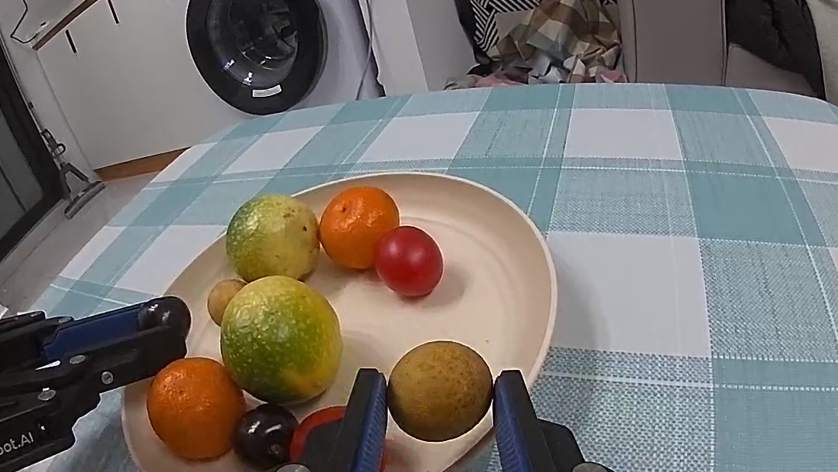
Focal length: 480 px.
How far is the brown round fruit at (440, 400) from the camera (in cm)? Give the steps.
Actual size ~ 2.6 cm
Endpoints: (440, 341), (440, 441)
Size in pixels = 441 - 341 = 100 px
Distance from the camera = focal length * actual size / size in pixels = 480 * 2.6 / 100 = 12.5 cm
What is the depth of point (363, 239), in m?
0.217
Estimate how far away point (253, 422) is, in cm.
15.4
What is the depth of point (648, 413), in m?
0.150
